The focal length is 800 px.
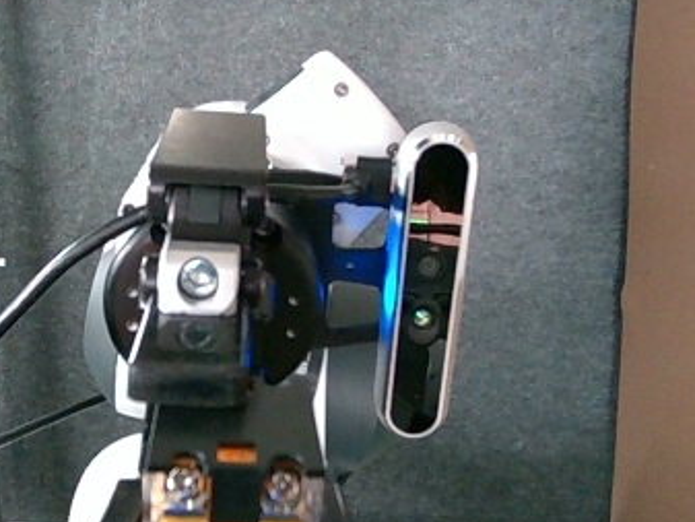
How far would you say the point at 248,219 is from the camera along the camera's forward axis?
176 mm

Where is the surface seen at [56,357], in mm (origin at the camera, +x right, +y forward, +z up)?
(-555, 1487, -185)

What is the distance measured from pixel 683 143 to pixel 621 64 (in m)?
0.27

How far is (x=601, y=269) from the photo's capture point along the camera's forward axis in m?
1.46

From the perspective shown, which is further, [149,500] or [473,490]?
[473,490]

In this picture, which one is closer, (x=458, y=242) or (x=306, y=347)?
(x=458, y=242)

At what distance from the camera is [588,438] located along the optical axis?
59.38 inches

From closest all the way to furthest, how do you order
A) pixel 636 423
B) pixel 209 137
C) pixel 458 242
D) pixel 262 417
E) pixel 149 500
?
pixel 149 500 → pixel 262 417 → pixel 209 137 → pixel 458 242 → pixel 636 423

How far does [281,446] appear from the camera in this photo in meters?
0.15

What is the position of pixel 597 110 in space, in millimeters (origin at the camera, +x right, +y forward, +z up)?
(435, 1427, 265)

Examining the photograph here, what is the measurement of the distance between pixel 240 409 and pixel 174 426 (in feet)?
0.05

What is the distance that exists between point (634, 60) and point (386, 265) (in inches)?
48.82

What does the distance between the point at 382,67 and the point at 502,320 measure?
509 mm

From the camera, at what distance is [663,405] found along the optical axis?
50.62 inches

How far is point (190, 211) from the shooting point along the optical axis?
0.17m

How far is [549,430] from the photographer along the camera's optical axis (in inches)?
59.46

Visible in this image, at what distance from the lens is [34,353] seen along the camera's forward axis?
1.49 m

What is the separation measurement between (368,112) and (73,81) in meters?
1.19

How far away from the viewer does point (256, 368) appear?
0.31 metres

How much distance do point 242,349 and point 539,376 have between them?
54.91 inches

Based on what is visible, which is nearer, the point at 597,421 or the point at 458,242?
the point at 458,242

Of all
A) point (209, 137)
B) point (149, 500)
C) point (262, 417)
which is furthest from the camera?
point (209, 137)

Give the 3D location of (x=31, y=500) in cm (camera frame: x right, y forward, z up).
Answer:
(-61.6, 152.0, -46.7)
